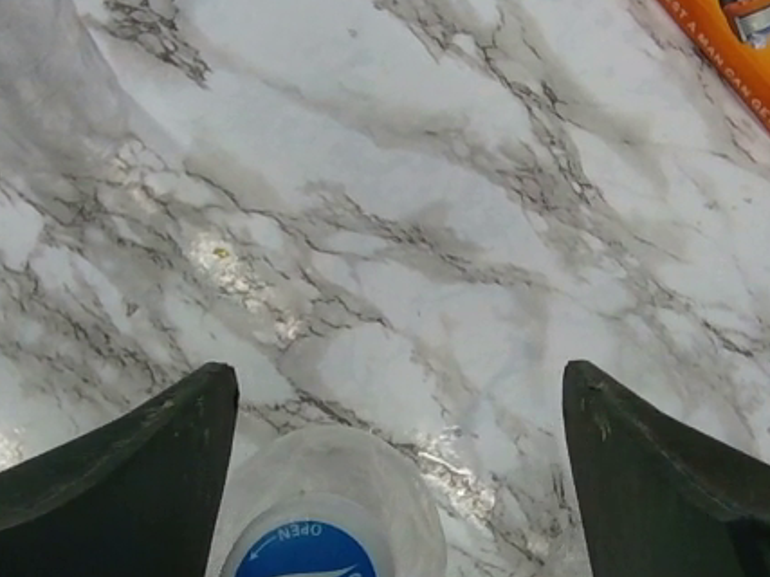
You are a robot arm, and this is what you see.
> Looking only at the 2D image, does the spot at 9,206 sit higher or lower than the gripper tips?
higher
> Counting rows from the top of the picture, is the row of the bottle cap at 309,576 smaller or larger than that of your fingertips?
larger
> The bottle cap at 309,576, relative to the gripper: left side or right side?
left
